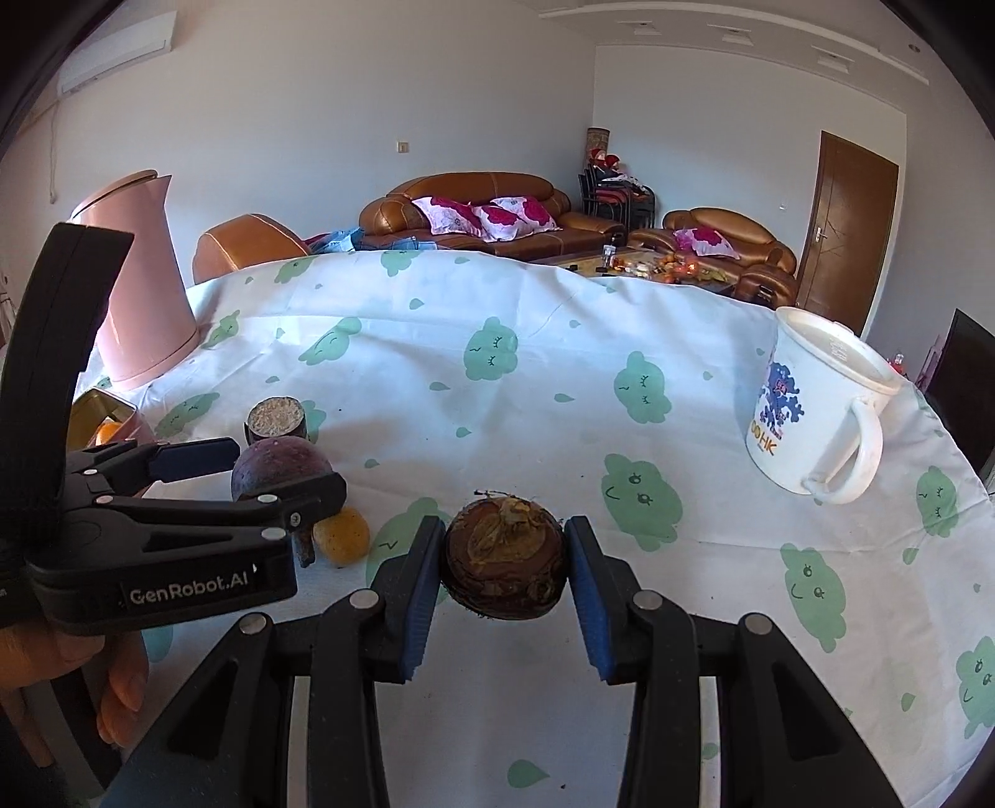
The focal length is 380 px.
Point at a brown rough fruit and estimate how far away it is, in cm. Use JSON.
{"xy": [505, 563], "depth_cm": 9.9}
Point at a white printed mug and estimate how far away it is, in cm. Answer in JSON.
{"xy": [815, 403], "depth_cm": 15.9}
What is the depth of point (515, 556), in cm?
10.1
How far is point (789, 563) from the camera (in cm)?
15.3
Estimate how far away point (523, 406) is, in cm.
25.1
